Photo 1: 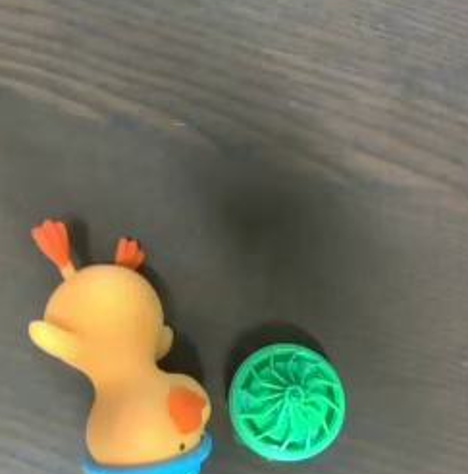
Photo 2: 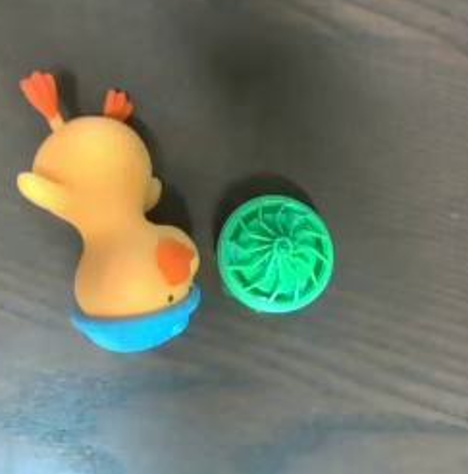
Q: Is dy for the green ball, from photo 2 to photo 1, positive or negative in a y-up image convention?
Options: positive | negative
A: negative
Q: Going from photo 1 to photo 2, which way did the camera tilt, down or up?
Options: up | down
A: down
